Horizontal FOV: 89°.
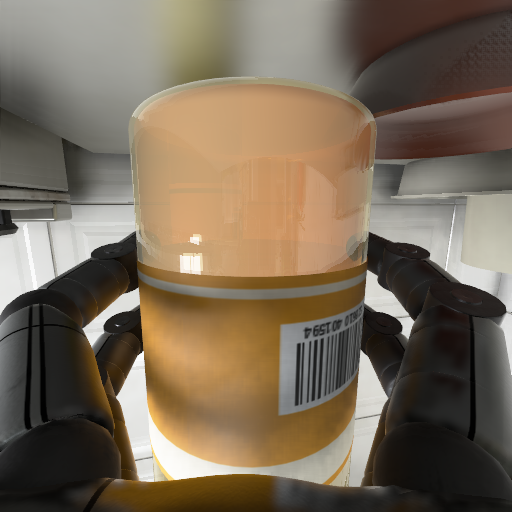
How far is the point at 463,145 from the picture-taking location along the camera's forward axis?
0.198 meters

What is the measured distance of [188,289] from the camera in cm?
7.8

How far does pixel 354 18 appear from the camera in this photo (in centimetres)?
10.5

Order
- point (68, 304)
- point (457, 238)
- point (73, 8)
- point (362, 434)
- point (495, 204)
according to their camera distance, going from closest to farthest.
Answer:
point (68, 304)
point (73, 8)
point (495, 204)
point (457, 238)
point (362, 434)

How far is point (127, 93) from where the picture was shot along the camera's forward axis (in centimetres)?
17.6

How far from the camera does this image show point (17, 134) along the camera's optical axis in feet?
0.832

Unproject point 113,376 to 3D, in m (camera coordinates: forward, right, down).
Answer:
(0.097, -0.053, 0.045)

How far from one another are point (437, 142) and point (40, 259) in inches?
20.33

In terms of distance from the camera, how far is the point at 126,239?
11.3cm

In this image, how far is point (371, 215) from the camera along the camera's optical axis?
49.6cm

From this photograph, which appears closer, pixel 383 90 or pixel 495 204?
pixel 383 90

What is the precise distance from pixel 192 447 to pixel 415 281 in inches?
3.67

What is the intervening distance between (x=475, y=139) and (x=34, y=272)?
1.809 feet

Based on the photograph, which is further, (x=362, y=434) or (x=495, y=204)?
(x=362, y=434)

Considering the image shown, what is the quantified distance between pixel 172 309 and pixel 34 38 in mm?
142

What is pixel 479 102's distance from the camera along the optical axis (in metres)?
0.155

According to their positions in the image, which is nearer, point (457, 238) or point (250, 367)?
point (250, 367)

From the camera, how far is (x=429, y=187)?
398 mm

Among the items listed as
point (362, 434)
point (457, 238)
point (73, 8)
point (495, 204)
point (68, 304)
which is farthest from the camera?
point (362, 434)

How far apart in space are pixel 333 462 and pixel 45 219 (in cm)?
38.0

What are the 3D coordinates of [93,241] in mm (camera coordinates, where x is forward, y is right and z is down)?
(404, -253, -23)

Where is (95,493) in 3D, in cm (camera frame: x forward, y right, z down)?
(3.2, -2.0, 2.9)

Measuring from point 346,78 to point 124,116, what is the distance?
0.180 meters
